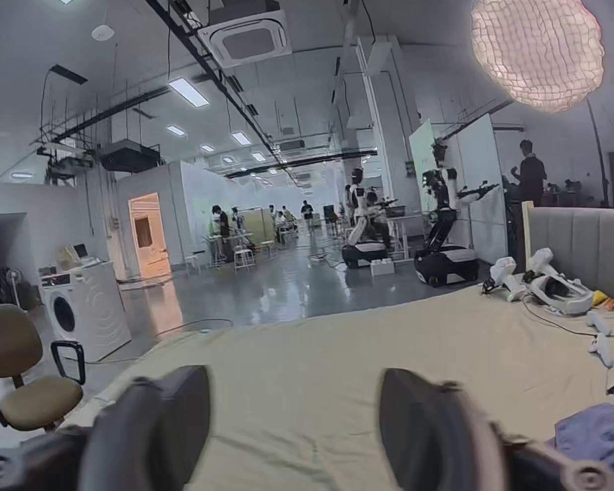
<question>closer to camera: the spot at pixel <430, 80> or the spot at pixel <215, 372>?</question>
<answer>The spot at pixel <215, 372>, I think.</answer>
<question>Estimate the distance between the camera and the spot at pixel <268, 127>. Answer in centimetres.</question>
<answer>The depth is 831cm.</answer>
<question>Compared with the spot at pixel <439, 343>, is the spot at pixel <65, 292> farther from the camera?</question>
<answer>yes</answer>
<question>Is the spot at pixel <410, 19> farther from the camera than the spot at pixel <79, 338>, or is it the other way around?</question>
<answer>The spot at pixel <410, 19> lies farther out.</answer>
